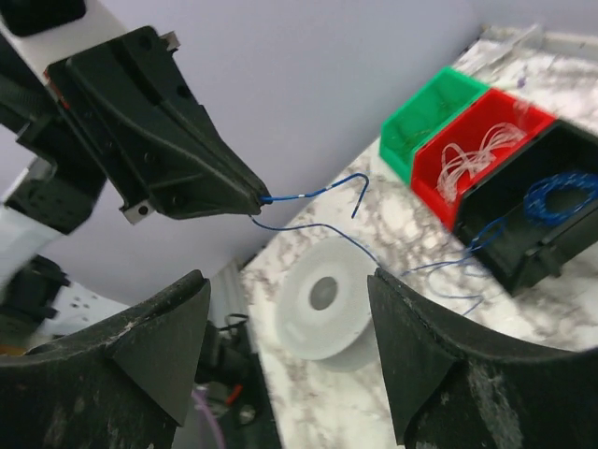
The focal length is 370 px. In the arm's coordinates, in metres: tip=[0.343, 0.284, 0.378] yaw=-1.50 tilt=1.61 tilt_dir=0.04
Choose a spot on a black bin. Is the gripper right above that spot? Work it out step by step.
Black bin: pixel (528, 252)
Going straight down, the gripper lands at: (531, 441)
Gap right in the image ≈ 0.078 m
Gap up in the image ≈ 0.148 m
Image right, in the arm's axes = (cos(yaw), sin(yaw)) = (cos(-1.50), sin(-1.50)) = (0.071, -0.997)
Image up, in the arm's axes = (-sin(yaw), cos(yaw)) = (0.997, 0.071)
Move = gap right × image right + gap up × image up = 0.078 × (0.071, -0.997) + 0.148 × (0.997, 0.071) = (0.153, -0.067) m
New position = tip + move = (0.343, 0.284) + (0.153, -0.067) = (0.496, 0.217) m
Distance to move = √(0.153² + (-0.067)²) = 0.167 m
Lined up (within 0.02 m)? 0.167 ≥ 0.02, so no
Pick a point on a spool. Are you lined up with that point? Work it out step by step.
Spool: pixel (324, 327)
Going straight down, the gripper lands at: (531, 441)
Gap right in the image ≈ -0.194 m
Gap up in the image ≈ 0.160 m
Image right, in the arm's axes = (cos(yaw), sin(yaw)) = (cos(-1.50), sin(-1.50)) = (0.071, -0.997)
Image up, in the arm's axes = (-sin(yaw), cos(yaw)) = (0.997, 0.071)
Move = gap right × image right + gap up × image up = -0.194 × (0.071, -0.997) + 0.160 × (0.997, 0.071) = (0.146, 0.205) m
New position = tip + move = (0.343, 0.284) + (0.146, 0.205) = (0.489, 0.489) m
Distance to move = √(0.146² + 0.205²) = 0.252 m
Lined up (within 0.02 m)? 0.252 ≥ 0.02, so no
